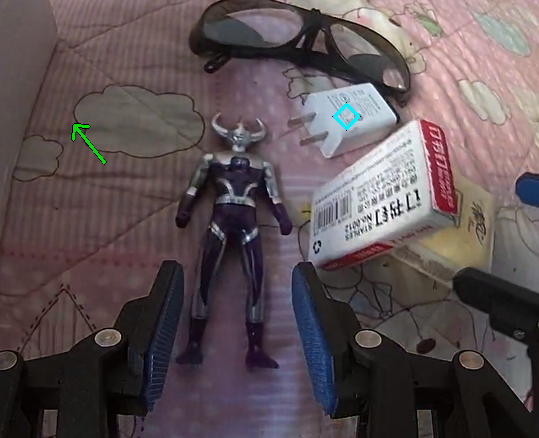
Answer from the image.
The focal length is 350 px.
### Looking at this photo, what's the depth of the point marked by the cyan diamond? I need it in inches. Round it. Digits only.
7

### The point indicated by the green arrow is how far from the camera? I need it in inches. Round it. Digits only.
6

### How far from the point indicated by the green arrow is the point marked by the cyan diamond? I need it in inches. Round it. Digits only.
5

